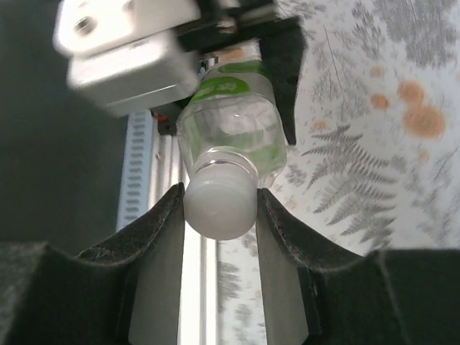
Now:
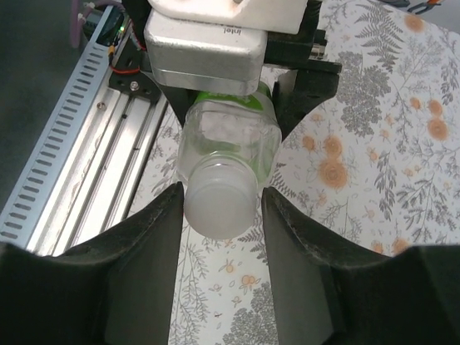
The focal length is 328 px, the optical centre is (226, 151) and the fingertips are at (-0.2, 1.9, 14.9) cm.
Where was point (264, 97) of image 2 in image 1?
[256, 75]
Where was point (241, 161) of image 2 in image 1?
[235, 152]
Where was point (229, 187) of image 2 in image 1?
[220, 187]
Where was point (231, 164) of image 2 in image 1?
[228, 157]
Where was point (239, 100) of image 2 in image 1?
[225, 90]
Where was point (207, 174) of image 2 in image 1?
[200, 177]
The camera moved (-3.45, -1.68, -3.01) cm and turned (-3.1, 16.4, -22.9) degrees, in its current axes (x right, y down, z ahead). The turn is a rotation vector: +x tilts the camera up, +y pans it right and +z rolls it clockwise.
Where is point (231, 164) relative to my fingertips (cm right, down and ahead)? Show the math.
Same point in image 1: (228, 157)
Lens distortion: small
With the camera's turn undone = (228, 157) rotated by (3.1, -16.4, 22.9) degrees = (135, 121)
Disparity in x = 135 - 231 = -96 px
Pixels from centre = 135 - 226 = -91 px
Depth = (focal length · move right - pixels from centre · move ahead) / disparity = (328 · (-3.45) - (-91) · (-3.01)) / (-96) = (-1131.6 - 273.91) / (-96) = -1405.51 / (-96) = 14.6 cm
Right of the camera = (x - centre x) · depth / focal length = (231 - 226) · 14.6 / 328 = 0.2 cm
Down from the camera = (y - centre y) · depth / focal length = (164 - 151) · 14.6 / 328 = 0.6 cm
From the fingertips = (right, down, depth) - fingertips = (0.2, 0.6, 14.6) - (-0.2, 1.9, 14.9) = (0.4, -1.3, -0.3) cm
Would the fingertips close on that exact spot? maybe
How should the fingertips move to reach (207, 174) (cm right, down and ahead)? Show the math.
Same point in image 1: (200, 177)
Lens distortion: small
With the camera's turn undone = (200, 177) rotated by (3.1, -16.4, 22.9) degrees = (98, 128)
Disparity in x = 98 - 207 = -109 px
Pixels from centre = 98 - 226 = -128 px
Depth = (focal length · move right - pixels from centre · move ahead) / disparity = (328 · (-3.45) - (-128) · (-3.01)) / (-109) = (-1131.6 - 385.28) / (-109) = -1516.88 / (-109) = 13.9 cm
Right of the camera = (x - centre x) · depth / focal length = (207 - 226) · 13.9 / 328 = -0.8 cm
Down from the camera = (y - centre y) · depth / focal length = (174 - 151) · 13.9 / 328 = 1.0 cm
From the fingertips = (right, down, depth) - fingertips = (-0.8, 1.0, 13.9) - (-0.2, 1.9, 14.9) = (-0.6, -0.9, -1.0) cm
Would the fingertips close on that exact spot? maybe
